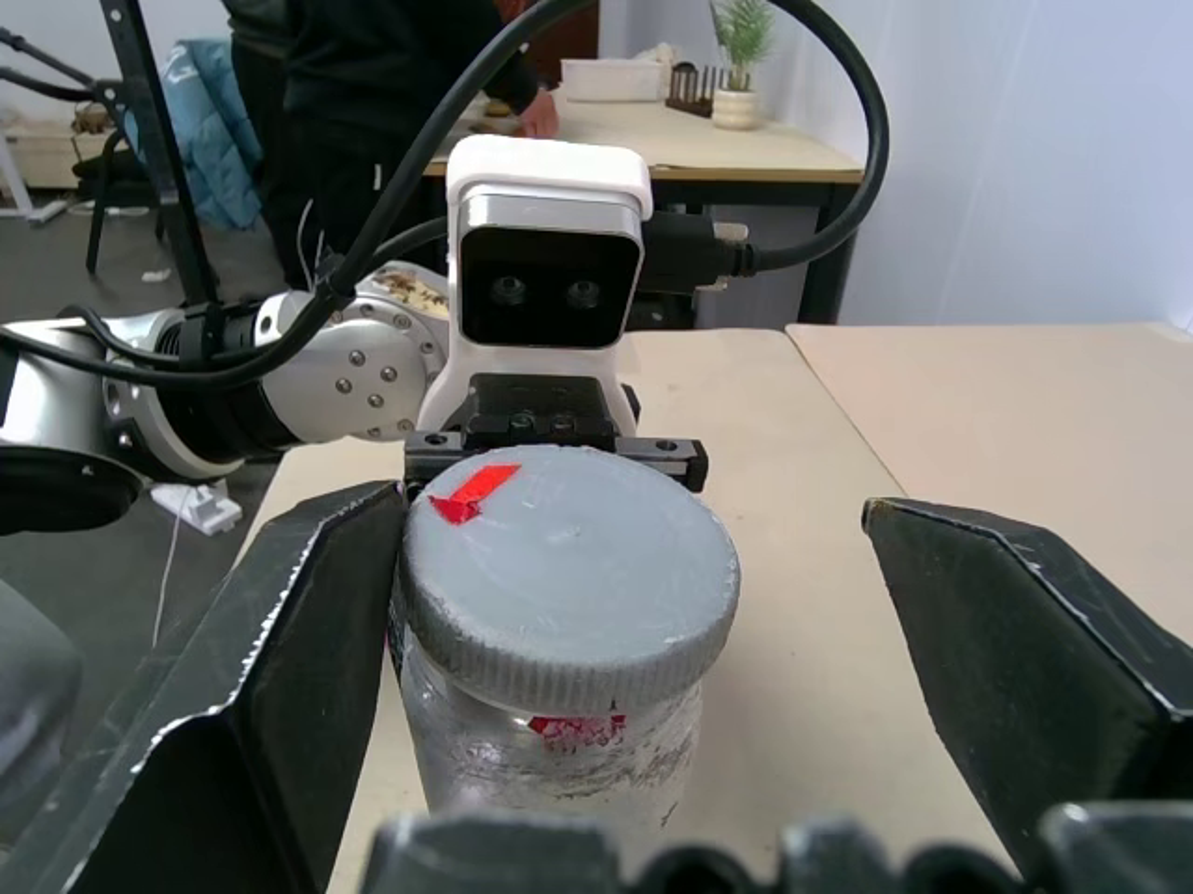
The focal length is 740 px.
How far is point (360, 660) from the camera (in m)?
0.077
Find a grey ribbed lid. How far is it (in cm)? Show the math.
Location: (582, 600)
Edge pixels: (407, 581), (739, 581)
Size in pixels = 739 - 407 = 332 px
Actual size ≈ 4.3 cm
Distance = focal length · actual size / size in pixels = 740 · 4.3 / 332 = 9.6 cm
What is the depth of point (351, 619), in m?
0.075
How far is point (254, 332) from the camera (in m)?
0.255
